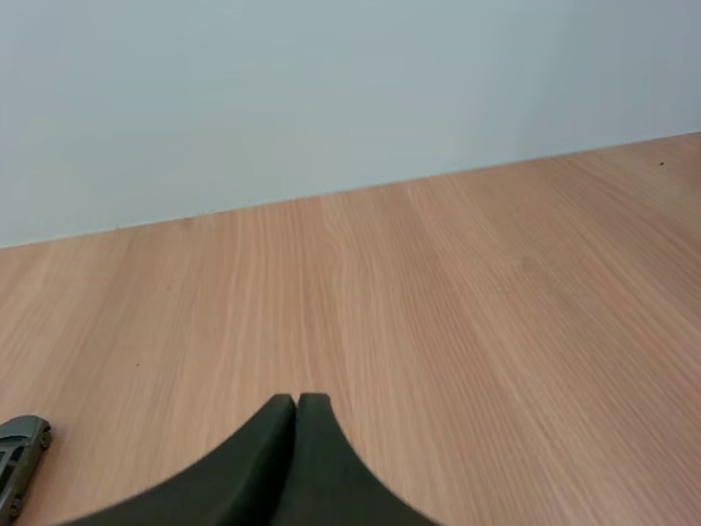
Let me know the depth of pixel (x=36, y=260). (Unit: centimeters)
44.7 cm
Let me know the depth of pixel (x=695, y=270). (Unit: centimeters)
32.4 cm
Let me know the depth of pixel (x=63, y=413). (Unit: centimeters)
28.7 cm
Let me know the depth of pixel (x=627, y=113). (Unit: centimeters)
48.1 cm
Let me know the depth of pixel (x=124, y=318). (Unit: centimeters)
35.8 cm
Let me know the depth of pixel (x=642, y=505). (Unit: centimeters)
20.3 cm
